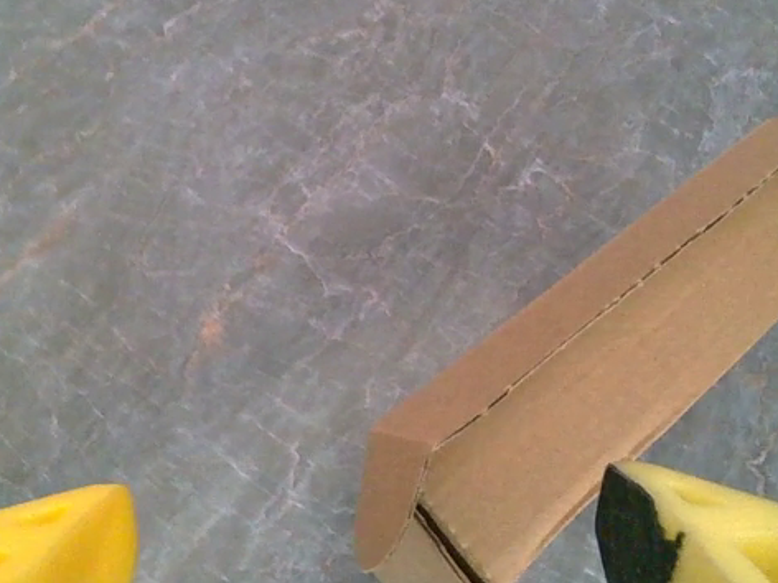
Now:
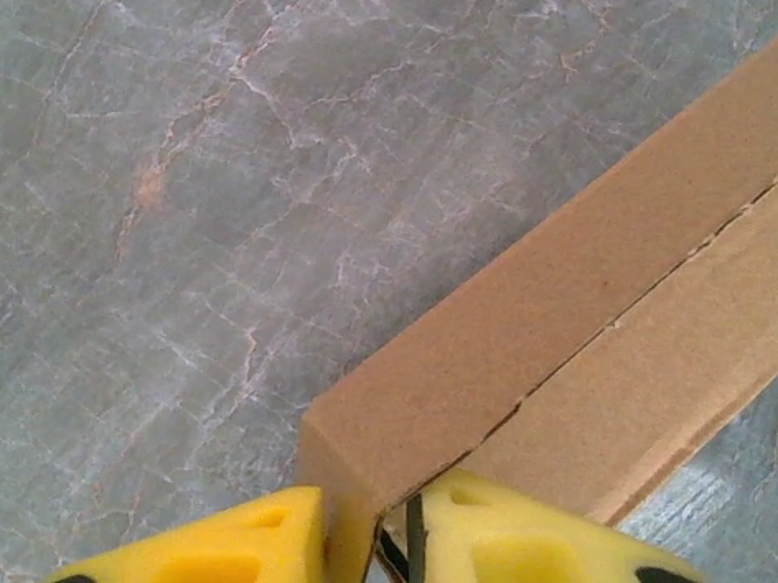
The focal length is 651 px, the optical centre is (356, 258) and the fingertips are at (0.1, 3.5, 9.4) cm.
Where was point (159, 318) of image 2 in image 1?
[218, 437]
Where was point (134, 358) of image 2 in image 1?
[197, 471]
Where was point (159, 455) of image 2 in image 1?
[217, 557]
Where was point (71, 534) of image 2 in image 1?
out of view
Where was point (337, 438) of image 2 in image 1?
[396, 430]
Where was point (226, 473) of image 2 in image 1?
[276, 572]
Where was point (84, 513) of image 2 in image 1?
out of view
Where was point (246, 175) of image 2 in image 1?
[288, 318]
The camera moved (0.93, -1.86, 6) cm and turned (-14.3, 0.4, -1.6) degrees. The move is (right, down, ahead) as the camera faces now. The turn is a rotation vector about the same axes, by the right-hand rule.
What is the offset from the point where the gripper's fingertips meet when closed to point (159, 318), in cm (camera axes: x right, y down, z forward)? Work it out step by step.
In image 1: (218, 437)
Lens distortion: small
Without the rotation = (218, 437) rotated by (14.3, -0.4, 1.6) degrees = (216, 267)
Shift in x = 216 - 159 = 57 px
Pixels from centre = 216 - 356 = -140 px
Depth = (focal length · move right - pixels from centre · move ahead) / shift = (651 · 0.93 - (-140) · 6) / 57 = (605.43 - (-840)) / 57 = 1445.43 / 57 = 25.4 cm
Right of the camera = (x - centre x) · depth / focal length = (159 - 356) · 25.4 / 651 = -7.7 cm
Down from the camera = (y - centre y) · depth / focal length = (318 - 258) · 25.4 / 651 = 2.3 cm
From the fingertips = (right, down, depth) - fingertips = (-7.7, 2.3, 25.4) - (0.1, 3.5, 9.4) = (-7.8, -1.2, 16.0) cm
Between the fingers? no
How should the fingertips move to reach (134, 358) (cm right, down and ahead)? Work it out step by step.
In image 1: (197, 471)
Lens distortion: small
Without the rotation = (197, 471) rotated by (14.3, -0.4, 1.6) degrees = (196, 297)
Shift in x = 196 - 134 = 62 px
Pixels from centre = 196 - 356 = -160 px
Depth = (focal length · move right - pixels from centre · move ahead) / shift = (651 · 0.93 - (-160) · 6) / 62 = (605.43 - (-960)) / 62 = 1565.43 / 62 = 25.2 cm
Right of the camera = (x - centre x) · depth / focal length = (134 - 356) · 25.2 / 651 = -8.6 cm
Down from the camera = (y - centre y) · depth / focal length = (358 - 258) · 25.2 / 651 = 3.9 cm
From the fingertips = (right, down, depth) - fingertips = (-8.6, 3.9, 25.2) - (0.1, 3.5, 9.4) = (-8.7, 0.4, 15.8) cm
Between the fingers? no
